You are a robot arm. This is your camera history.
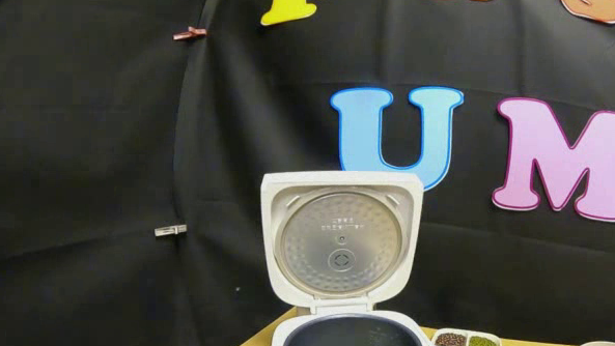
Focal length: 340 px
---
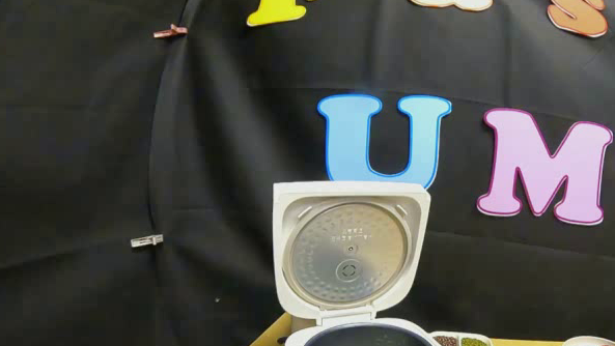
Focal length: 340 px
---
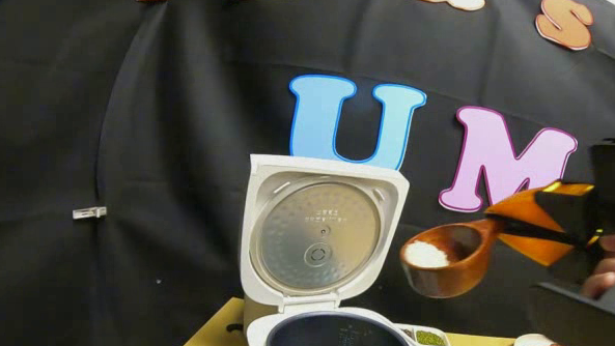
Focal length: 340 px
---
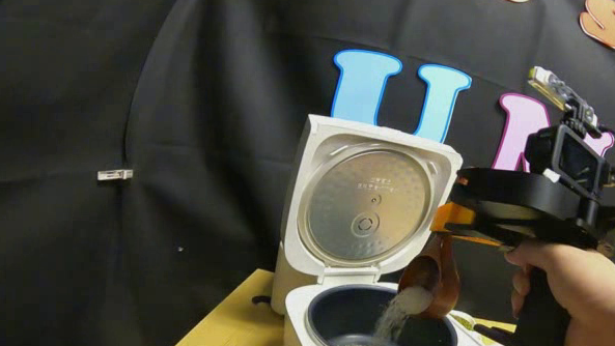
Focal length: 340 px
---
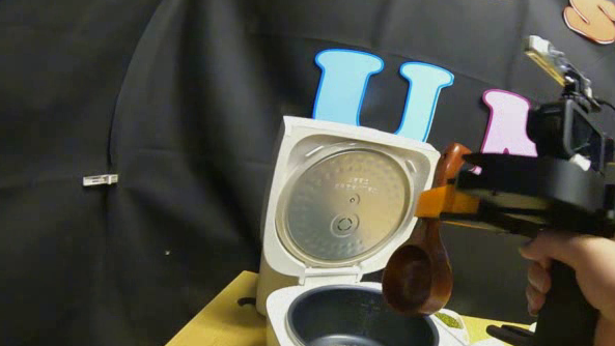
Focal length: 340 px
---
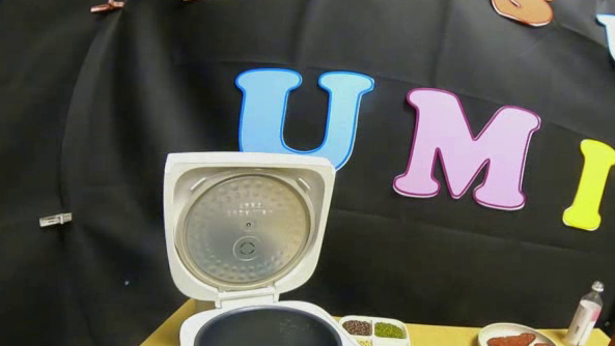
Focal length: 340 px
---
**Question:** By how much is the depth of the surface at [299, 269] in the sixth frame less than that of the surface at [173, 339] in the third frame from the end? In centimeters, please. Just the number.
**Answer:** 34.3

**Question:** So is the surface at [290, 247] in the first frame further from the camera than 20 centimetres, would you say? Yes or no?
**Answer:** Yes

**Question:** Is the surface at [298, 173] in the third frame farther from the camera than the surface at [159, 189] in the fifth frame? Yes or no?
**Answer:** No

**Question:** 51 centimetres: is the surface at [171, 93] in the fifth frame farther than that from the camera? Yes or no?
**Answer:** Yes

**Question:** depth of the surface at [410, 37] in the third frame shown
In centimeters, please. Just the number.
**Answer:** 76.5

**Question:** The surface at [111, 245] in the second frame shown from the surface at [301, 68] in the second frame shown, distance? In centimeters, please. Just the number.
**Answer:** 73.5

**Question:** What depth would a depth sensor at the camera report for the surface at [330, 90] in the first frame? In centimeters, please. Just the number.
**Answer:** 85.8

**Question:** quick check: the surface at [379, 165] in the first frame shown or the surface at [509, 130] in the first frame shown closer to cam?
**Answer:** surface at [509, 130] in the first frame shown

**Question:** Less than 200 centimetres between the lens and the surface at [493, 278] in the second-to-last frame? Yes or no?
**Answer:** Yes

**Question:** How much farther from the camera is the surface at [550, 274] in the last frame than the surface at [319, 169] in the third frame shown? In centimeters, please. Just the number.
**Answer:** 27.5

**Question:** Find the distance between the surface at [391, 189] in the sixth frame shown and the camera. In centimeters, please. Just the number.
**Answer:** 75.6

